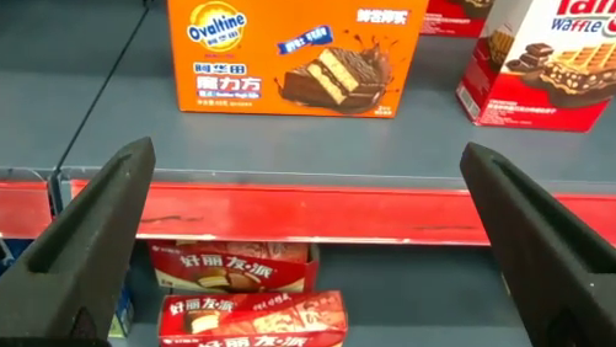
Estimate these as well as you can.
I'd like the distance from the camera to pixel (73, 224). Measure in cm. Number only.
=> 8.6
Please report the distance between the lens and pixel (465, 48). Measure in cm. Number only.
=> 48.7
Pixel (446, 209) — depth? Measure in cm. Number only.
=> 30.9
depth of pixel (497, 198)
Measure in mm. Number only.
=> 111
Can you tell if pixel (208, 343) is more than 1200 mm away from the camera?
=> nope
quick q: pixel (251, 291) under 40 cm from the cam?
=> nope
